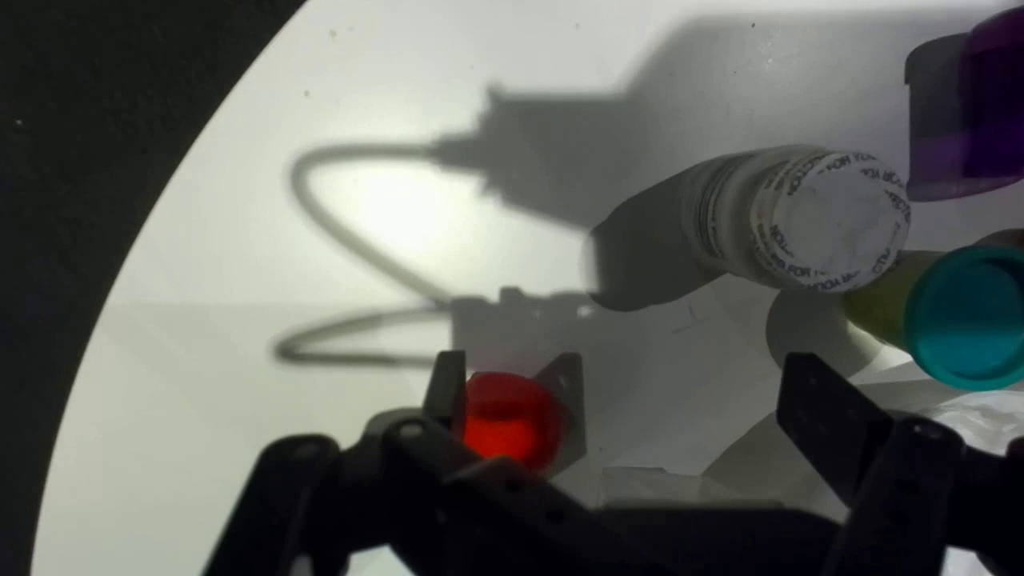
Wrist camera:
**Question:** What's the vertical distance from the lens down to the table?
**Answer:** 247 mm

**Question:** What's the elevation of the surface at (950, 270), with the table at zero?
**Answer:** 53 mm

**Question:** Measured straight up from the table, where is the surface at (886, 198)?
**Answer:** 90 mm

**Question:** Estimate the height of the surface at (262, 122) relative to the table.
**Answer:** 0 mm

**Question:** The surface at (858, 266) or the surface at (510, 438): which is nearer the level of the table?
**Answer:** the surface at (510, 438)

